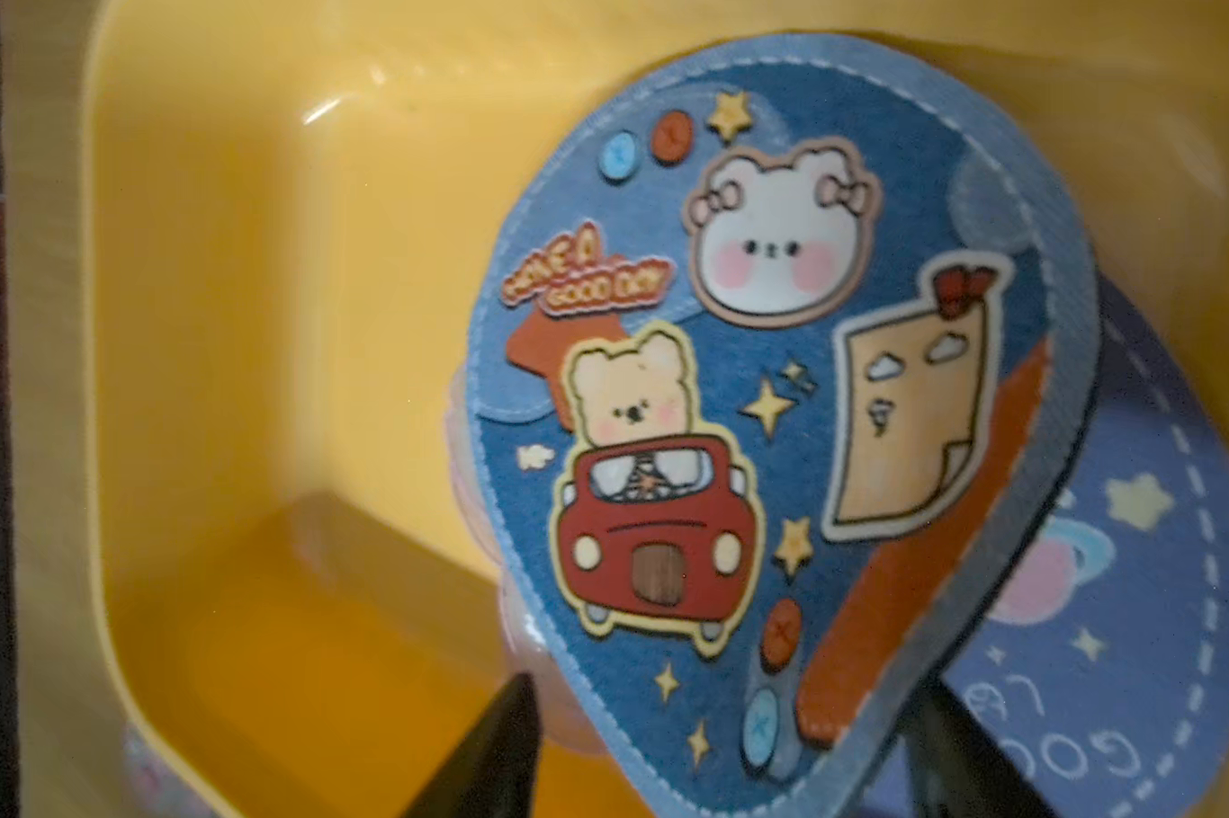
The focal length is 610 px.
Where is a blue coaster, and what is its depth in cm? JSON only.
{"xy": [782, 340], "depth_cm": 14.9}
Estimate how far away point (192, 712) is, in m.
0.218
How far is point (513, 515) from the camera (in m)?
0.189
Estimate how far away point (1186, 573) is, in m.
0.127
